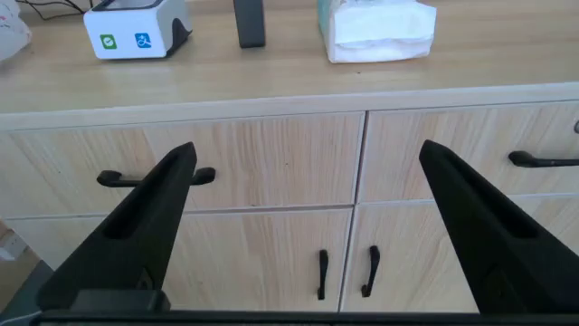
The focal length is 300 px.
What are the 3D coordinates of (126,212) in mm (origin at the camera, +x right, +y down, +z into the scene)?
(-47, 14, 84)

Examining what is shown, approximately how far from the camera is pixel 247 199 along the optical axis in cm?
36.0

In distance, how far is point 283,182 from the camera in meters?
0.34

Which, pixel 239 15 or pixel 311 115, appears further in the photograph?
pixel 239 15

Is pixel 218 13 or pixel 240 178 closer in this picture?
pixel 240 178

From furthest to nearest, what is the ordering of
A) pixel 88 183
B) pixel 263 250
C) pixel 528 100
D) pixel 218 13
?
pixel 218 13 → pixel 263 250 → pixel 88 183 → pixel 528 100

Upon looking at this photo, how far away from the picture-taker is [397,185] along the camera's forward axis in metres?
0.34

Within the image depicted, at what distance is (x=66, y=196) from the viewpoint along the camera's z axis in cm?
35.2

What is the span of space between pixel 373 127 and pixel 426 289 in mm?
373

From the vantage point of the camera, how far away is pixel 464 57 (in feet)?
1.07

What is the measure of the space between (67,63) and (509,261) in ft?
1.66

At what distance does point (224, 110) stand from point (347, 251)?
277mm

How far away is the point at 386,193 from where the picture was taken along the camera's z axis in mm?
353

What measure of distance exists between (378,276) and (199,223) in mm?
300

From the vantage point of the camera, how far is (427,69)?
12.07 inches

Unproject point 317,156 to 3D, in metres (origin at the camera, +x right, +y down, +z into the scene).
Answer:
(0.032, -0.008, 0.318)

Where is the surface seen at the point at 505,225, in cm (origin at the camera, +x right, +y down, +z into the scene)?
(6.2, 1.7, 8.3)

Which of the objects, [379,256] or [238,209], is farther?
[379,256]

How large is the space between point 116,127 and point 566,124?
1.489ft

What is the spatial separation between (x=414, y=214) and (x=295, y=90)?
0.23m

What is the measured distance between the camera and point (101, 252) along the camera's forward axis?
7.2 centimetres

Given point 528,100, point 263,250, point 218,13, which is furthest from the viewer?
point 218,13

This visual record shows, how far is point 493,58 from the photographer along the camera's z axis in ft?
1.05
